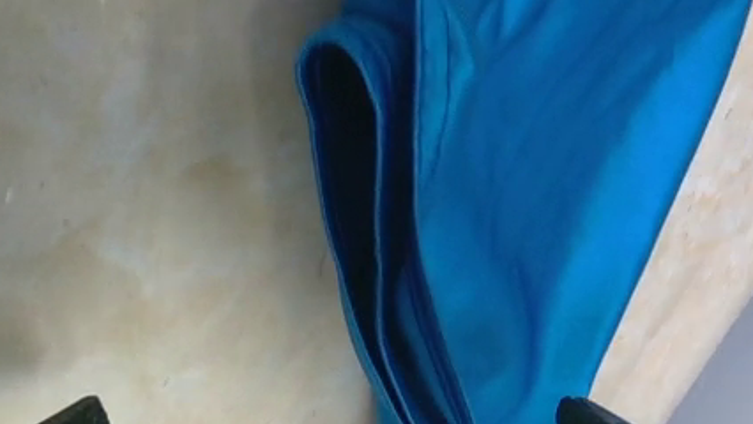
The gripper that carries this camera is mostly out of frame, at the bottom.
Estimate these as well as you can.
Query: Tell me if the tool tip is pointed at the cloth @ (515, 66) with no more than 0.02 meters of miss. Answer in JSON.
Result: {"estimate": false}
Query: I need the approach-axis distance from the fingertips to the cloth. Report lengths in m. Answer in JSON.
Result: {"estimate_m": 0.116}
